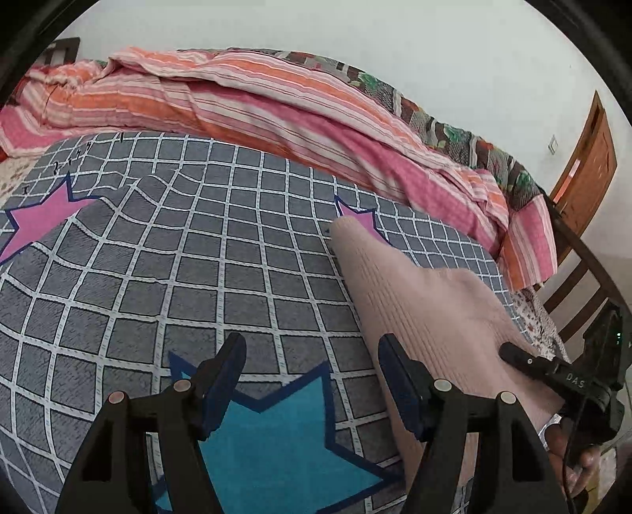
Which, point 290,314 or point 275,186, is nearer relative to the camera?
point 290,314

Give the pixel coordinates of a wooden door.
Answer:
[588,166]

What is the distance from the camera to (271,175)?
0.34 metres

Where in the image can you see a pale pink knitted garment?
(427, 300)

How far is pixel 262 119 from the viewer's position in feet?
1.15

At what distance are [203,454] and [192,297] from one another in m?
0.11

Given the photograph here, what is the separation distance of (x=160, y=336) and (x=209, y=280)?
0.07 m

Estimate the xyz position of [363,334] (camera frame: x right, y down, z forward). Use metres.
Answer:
(0.046, 0.054, 0.213)

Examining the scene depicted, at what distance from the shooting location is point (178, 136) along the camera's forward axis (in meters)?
0.29

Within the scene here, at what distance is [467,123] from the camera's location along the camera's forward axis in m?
0.52

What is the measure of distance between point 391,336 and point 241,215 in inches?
9.62

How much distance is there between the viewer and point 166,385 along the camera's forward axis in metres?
0.12

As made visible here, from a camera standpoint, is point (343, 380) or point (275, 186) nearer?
point (343, 380)

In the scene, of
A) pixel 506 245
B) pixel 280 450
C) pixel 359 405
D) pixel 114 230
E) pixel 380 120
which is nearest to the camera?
pixel 280 450

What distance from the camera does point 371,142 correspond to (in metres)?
0.40

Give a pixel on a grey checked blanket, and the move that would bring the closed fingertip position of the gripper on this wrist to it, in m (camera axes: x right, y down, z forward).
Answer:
[197, 257], offset (-0.106, -0.051, 0.076)

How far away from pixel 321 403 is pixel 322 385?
0.01m

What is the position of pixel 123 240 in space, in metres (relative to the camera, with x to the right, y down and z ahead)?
(-0.180, -0.033, 0.179)

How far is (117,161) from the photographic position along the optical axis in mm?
242

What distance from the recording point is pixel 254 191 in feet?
1.08
